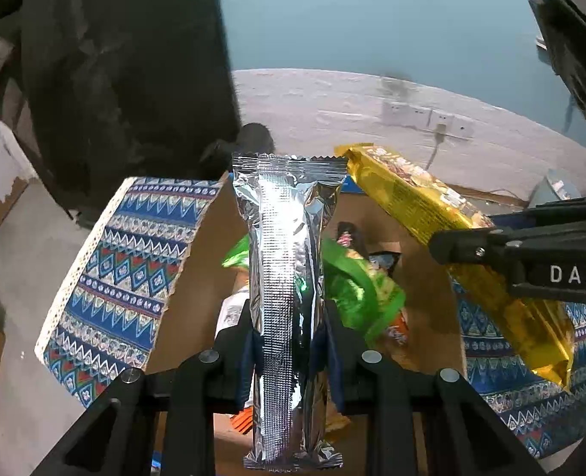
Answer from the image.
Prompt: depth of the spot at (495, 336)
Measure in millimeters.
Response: ~255 mm

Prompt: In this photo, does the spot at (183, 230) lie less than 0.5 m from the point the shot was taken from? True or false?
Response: true

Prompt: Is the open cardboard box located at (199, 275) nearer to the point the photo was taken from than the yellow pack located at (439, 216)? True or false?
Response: false

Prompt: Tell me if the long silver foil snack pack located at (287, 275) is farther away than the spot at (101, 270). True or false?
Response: false

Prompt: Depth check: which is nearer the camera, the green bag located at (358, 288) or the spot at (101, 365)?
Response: the green bag located at (358, 288)

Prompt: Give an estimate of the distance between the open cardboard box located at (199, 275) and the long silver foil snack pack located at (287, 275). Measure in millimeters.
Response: ~171 mm

